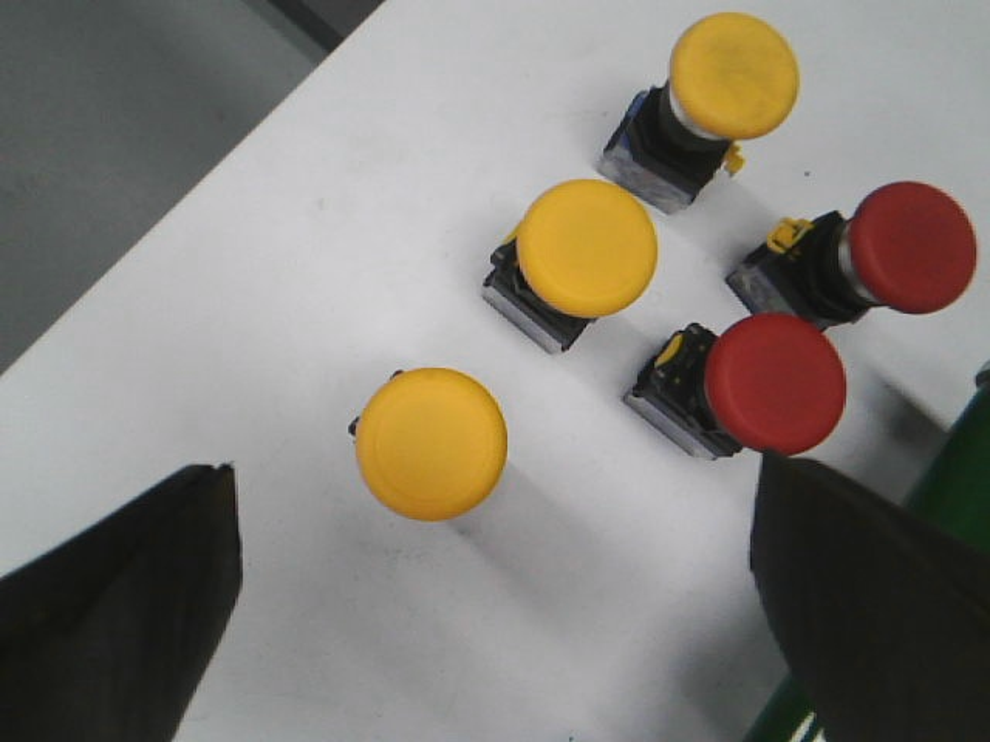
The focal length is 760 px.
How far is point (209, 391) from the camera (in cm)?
25.6
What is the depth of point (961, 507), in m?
0.21
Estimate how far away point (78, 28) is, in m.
1.04
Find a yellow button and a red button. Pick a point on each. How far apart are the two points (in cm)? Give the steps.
Yellow button: at (430, 428), depth ≈ 18.9 cm
Red button: at (775, 377), depth ≈ 20.1 cm
Offset in the image plane ≈ 9.1 cm
Depth offset = 20.1 - 18.9 = 1.2 cm
Distance = sqrt(offset in the image plane^2 + depth offset^2) = sqrt(9.1^2 + 1.2^2) = 9.2 cm
